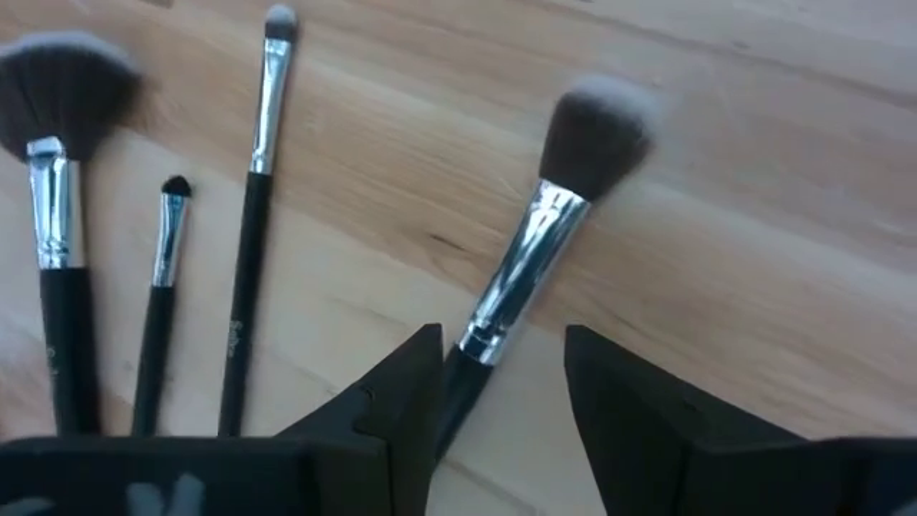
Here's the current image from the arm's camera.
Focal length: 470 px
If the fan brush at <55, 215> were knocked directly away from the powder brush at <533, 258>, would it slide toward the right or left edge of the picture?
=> left
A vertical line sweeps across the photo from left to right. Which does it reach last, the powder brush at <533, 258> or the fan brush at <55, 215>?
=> the powder brush
